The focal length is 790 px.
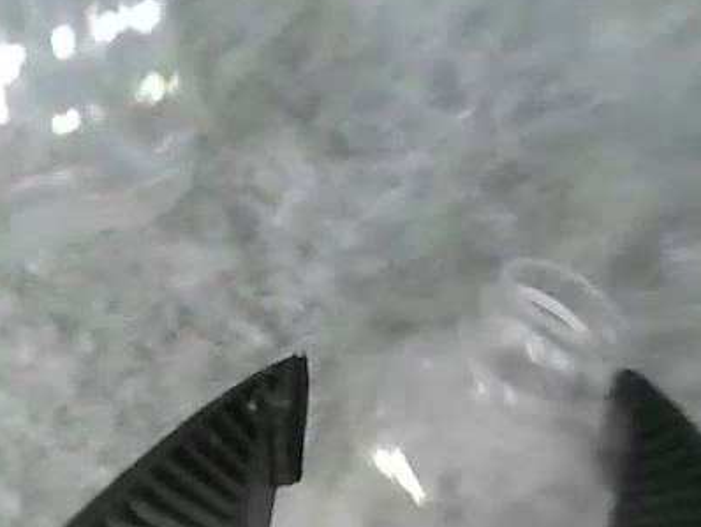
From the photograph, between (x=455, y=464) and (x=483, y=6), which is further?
(x=455, y=464)

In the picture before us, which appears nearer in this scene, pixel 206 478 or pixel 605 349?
pixel 206 478

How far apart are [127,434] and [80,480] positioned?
0.055 feet

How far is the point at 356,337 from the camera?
0.441 ft

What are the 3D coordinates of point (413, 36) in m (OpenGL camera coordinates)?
(0.009, 0.032, -0.110)

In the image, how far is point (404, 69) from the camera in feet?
0.368

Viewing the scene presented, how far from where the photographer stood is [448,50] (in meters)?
0.110

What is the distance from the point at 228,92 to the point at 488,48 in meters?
0.038

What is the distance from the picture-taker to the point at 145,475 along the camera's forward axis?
3.98 inches

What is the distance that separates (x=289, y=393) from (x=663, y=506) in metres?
0.053

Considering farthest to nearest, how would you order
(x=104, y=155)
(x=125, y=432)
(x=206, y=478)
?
(x=125, y=432), (x=104, y=155), (x=206, y=478)

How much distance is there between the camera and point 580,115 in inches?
4.38

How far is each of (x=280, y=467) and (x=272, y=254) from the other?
0.112 ft

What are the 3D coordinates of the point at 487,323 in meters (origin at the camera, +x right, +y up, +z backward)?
(0.022, -0.010, -0.129)

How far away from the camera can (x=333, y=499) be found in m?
0.152

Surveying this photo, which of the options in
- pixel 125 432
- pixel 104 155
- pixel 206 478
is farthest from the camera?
pixel 125 432

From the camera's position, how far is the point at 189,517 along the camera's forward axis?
9.6 centimetres

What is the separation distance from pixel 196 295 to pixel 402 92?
4.9 cm

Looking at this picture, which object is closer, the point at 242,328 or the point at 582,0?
the point at 582,0

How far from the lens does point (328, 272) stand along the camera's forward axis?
12.9 centimetres

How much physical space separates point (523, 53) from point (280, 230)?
0.151 feet

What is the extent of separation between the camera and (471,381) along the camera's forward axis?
0.443 ft

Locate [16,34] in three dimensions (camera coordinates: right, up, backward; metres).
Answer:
(-0.049, 0.033, -0.119)
